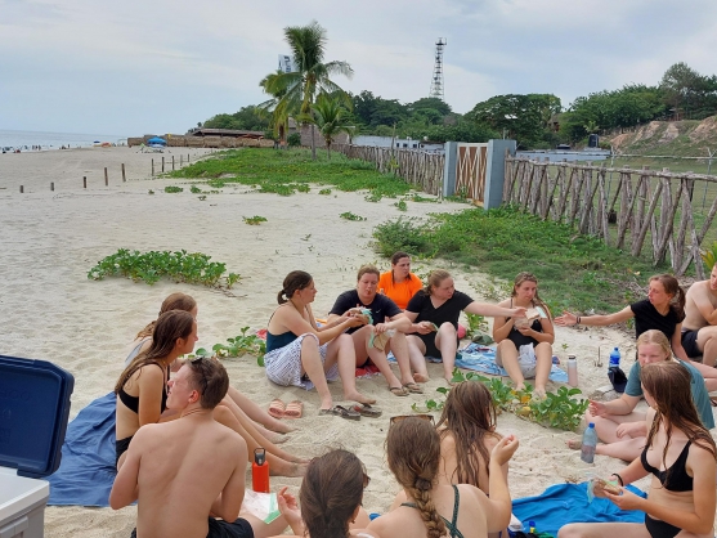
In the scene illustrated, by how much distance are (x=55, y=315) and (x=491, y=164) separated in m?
13.0

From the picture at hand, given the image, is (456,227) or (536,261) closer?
(536,261)

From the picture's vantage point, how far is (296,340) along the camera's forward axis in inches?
200

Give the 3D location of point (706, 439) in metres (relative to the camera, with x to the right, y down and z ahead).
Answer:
(1.53, 0.75, 2.75)

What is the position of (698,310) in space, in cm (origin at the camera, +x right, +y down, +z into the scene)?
(314, 39, 577)

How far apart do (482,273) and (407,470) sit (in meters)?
7.46

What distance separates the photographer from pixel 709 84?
6519 centimetres

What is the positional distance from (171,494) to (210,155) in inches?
1988

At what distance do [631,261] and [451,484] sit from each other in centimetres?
918

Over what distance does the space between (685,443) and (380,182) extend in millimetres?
23089

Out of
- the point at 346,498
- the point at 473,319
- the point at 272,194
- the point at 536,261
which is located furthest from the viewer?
the point at 272,194

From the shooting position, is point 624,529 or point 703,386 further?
point 703,386

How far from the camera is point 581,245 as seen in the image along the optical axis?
39.5 ft

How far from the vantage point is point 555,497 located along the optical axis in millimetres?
3748

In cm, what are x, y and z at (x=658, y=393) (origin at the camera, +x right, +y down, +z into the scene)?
(137, 57, 286)

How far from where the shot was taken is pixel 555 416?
184 inches

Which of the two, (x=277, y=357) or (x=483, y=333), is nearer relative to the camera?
(x=277, y=357)

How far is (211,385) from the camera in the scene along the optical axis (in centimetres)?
277

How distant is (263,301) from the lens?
784cm

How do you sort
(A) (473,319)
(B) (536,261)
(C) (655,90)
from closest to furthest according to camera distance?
(A) (473,319) → (B) (536,261) → (C) (655,90)

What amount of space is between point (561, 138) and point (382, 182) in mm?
38861

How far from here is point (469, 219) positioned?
47.1 feet

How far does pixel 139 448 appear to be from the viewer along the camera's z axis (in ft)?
9.11
